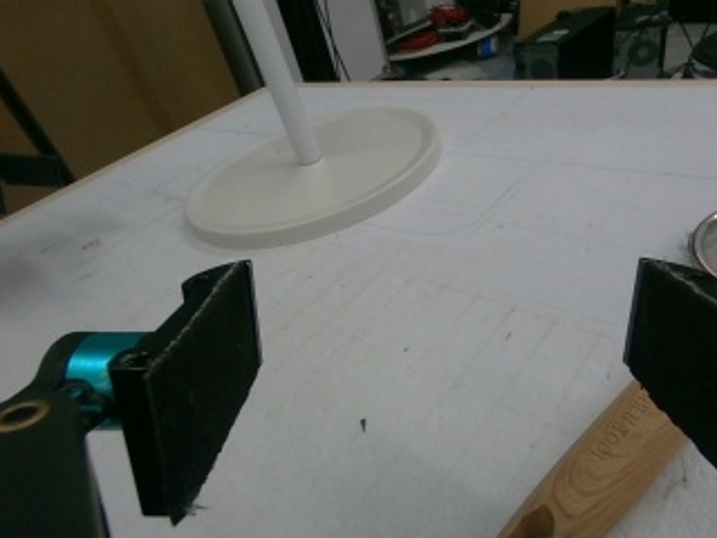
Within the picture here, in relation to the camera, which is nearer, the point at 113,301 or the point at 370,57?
the point at 113,301

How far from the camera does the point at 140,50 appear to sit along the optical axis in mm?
1855

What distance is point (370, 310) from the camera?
24.3 centimetres

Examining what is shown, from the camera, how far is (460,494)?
155mm

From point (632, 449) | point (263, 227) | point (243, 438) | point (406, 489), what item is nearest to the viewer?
point (632, 449)

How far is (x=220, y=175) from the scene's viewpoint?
423mm

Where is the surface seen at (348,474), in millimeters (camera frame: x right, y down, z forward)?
(-3, 73, 174)

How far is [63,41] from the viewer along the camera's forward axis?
1.71m

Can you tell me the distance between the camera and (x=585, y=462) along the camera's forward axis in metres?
0.14

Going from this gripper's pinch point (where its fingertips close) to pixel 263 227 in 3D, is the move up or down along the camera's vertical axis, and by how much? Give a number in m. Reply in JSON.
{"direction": "up", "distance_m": 0.033}

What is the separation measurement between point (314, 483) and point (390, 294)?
0.10 metres

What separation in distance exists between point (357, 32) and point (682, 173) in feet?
8.54

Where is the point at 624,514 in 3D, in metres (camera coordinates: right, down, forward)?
(0.073, 0.068, 0.129)

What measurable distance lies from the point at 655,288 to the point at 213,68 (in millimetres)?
2226

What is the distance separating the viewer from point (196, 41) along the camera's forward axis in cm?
197.0

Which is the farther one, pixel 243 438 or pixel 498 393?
pixel 243 438

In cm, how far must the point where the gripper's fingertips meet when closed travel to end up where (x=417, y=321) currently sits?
11.7

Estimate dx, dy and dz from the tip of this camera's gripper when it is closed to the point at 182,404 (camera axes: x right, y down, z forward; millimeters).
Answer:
(-41, 13, -41)

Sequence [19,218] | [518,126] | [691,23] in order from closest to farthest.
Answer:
[518,126] < [19,218] < [691,23]

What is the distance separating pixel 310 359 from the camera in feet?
0.75

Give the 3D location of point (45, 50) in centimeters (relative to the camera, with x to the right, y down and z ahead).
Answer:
(-103.6, -72.8, 168.3)

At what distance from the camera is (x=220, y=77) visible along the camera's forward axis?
6.805 feet

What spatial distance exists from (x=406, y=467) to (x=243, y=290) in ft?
0.35

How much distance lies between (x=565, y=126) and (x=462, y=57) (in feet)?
9.39

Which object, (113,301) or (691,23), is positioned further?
(691,23)

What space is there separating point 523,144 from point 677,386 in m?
0.29

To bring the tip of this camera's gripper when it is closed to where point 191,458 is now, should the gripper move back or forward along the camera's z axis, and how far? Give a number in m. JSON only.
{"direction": "back", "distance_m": 0.039}
